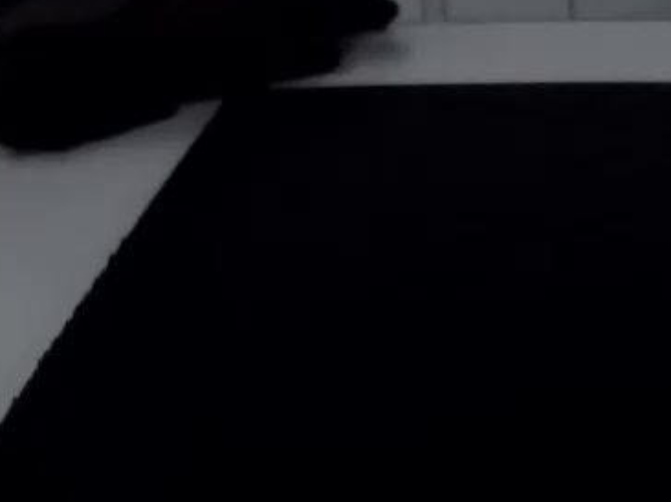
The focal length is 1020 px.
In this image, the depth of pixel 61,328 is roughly 59 cm.
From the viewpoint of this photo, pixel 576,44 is 101 cm away.
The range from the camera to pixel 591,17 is 343 cm.
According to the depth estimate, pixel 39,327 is 59 cm from the camera.
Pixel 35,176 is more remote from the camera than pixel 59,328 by 22 cm.
